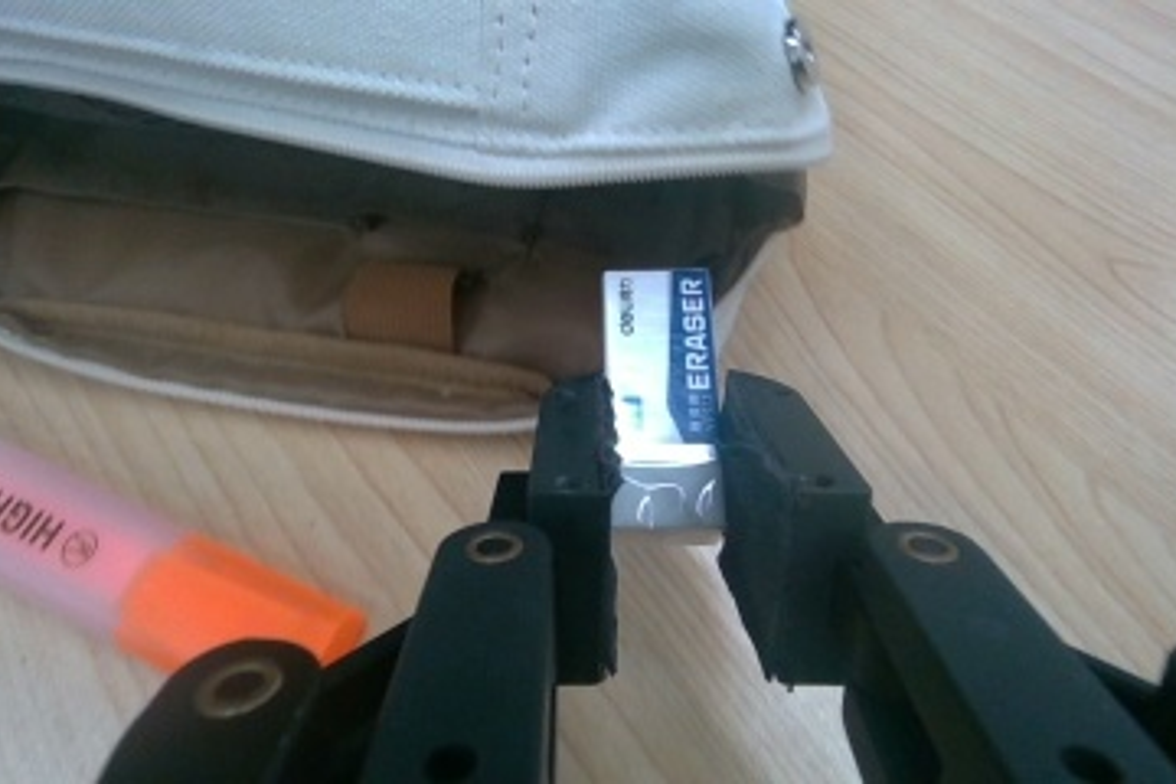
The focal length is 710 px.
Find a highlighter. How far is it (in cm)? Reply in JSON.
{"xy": [145, 579], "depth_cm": 13.5}
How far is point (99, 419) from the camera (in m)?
0.17
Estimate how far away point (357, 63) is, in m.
0.11
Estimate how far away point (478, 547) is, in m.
0.07
